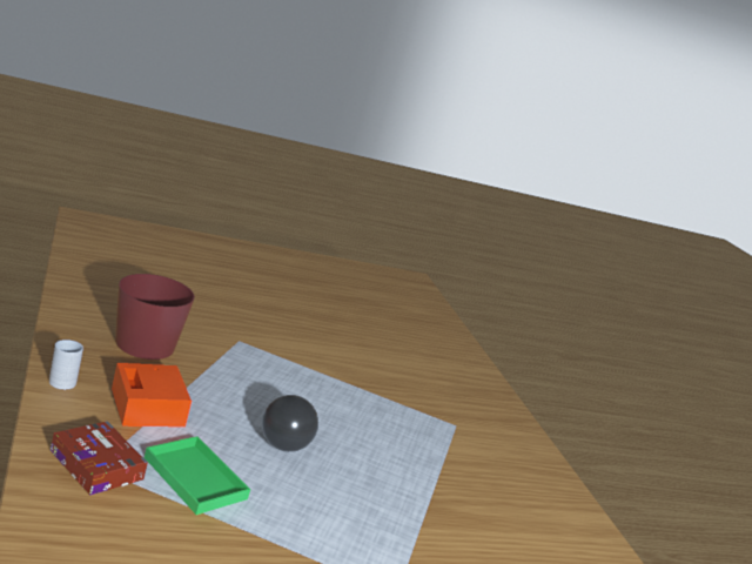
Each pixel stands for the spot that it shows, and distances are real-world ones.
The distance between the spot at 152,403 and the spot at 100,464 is 13.5 centimeters.
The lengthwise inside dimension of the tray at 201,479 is 10.7 centimeters.
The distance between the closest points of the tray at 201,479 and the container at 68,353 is 16.1 centimeters.
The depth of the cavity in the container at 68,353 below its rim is 4.9 centimeters.
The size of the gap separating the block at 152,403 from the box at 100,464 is 3.7 centimeters.
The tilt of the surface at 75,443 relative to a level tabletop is 0 deg.
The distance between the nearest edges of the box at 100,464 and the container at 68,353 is 11.2 centimeters.
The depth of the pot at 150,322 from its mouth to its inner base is 8.3 centimeters.
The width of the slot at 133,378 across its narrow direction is 1.5 centimeters.
